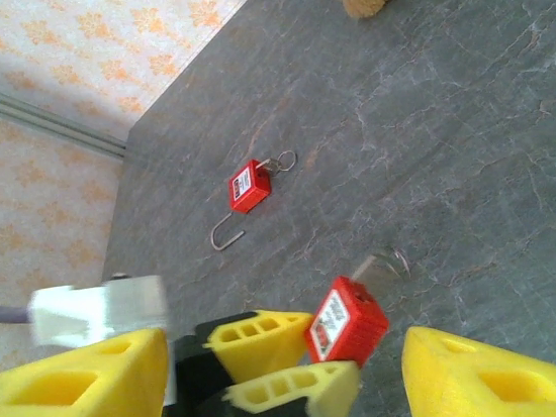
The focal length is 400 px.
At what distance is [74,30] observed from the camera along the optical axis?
2.120ft

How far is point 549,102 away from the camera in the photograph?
8.76 inches

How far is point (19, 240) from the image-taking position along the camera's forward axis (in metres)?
0.736

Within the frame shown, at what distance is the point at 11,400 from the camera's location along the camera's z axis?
64 mm

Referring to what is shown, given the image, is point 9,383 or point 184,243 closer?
point 9,383

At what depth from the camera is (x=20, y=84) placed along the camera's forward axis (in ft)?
2.469

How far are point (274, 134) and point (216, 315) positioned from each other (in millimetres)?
203

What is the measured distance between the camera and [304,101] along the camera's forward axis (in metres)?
0.406

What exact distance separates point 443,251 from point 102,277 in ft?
2.159

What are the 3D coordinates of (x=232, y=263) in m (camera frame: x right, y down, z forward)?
(-0.049, 0.058, 0.425)

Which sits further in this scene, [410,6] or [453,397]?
[410,6]

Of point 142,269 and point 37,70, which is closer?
point 142,269

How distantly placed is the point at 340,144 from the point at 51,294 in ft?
0.819

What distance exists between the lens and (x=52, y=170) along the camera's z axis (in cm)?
81.7

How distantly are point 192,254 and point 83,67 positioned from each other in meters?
0.460

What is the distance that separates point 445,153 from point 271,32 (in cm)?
32.7

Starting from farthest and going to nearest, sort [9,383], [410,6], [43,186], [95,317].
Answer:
[43,186], [410,6], [95,317], [9,383]

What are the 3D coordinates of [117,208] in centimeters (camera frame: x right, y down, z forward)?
(-31.6, 0.0, 78.2)

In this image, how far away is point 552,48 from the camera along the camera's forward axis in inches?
9.04

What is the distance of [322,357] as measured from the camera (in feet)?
0.680

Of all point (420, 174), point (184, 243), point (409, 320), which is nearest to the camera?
point (409, 320)

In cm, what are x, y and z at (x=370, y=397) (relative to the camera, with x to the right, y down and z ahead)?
(6.1, 12.4, 25.9)

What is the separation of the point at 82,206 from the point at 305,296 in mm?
673
